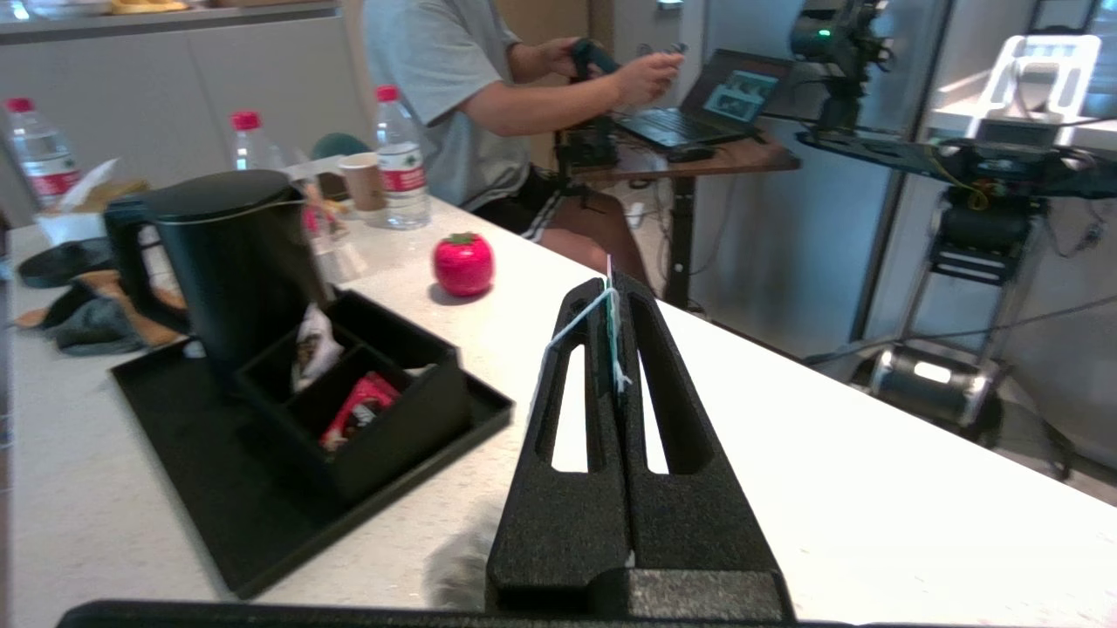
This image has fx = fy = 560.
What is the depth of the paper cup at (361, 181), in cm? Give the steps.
Physical span: about 9.8 cm
Edge pixels: (356, 154), (367, 211)
Apparent span = sqrt((367 - 356)^2 + (211 - 154)^2) = 58 px
Distance from the camera = focal length * physical span / apparent span = 560 * 9.8 / 58 = 94.6 cm
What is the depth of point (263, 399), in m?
0.444
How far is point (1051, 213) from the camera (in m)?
1.110
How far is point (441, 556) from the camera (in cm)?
38.7
